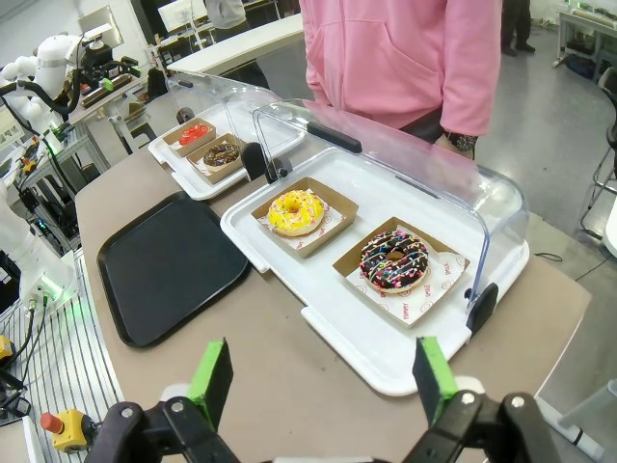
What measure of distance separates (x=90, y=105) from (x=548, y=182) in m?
2.858

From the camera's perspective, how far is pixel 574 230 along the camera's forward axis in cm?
133.6

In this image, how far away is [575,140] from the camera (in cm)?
176.4

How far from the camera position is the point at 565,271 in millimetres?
1216

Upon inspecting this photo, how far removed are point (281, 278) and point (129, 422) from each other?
1.351 ft

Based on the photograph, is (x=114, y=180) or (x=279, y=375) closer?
(x=279, y=375)

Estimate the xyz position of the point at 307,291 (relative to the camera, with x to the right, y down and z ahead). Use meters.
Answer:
(-0.003, 0.074, 0.483)

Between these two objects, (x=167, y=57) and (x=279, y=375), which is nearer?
(x=279, y=375)

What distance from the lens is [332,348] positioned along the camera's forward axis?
0.420 metres

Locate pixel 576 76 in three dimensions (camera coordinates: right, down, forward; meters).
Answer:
(2.633, -1.595, 2.397)

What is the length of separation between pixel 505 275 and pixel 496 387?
147mm

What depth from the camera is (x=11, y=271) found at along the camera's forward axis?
153.2 cm

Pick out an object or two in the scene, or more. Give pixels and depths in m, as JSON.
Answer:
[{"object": "black tray", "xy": [169, 265], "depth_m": 0.600}]

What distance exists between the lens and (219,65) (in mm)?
1409

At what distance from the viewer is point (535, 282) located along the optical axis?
15.99 inches

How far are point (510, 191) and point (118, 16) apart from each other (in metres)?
5.839

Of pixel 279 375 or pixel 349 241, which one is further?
pixel 349 241

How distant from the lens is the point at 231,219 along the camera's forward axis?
0.613 m
